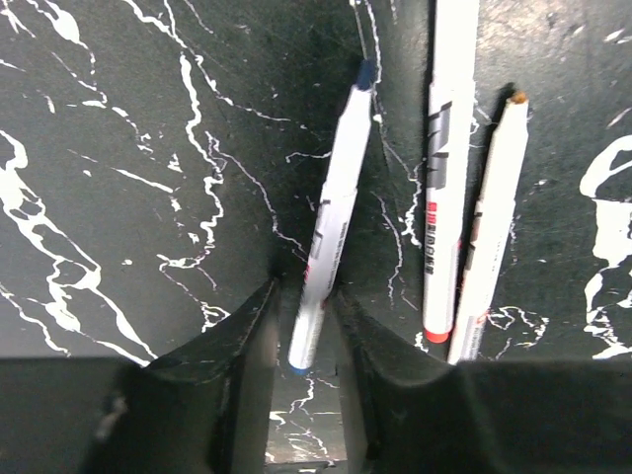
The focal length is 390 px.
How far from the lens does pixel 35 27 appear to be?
0.09 m

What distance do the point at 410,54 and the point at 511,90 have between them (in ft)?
0.09

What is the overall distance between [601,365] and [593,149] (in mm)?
93

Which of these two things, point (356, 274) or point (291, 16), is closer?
point (291, 16)

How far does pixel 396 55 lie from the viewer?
91mm

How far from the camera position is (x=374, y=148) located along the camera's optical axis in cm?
10.8

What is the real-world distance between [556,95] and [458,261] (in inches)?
2.25

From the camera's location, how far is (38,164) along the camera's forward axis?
0.392 ft

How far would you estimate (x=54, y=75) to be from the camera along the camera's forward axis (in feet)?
0.33

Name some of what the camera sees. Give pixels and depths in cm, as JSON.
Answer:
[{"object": "blue-tipped pen", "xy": [331, 217], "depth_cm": 11.7}, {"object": "orange-tipped pen", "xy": [494, 227], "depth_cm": 11.2}, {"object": "red-ended pen", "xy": [444, 197], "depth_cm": 10.6}]

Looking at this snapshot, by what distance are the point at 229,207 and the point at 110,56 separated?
5.2 centimetres

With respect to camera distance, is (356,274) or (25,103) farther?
(356,274)

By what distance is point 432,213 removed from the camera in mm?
112

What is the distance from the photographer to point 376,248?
5.23 inches

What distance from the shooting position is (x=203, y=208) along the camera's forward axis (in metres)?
0.13

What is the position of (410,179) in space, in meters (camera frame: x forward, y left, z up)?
(0.114, -0.030, 0.018)

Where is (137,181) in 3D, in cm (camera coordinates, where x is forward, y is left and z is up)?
(12.1, 5.4, 1.8)

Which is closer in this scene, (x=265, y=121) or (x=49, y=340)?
(x=265, y=121)
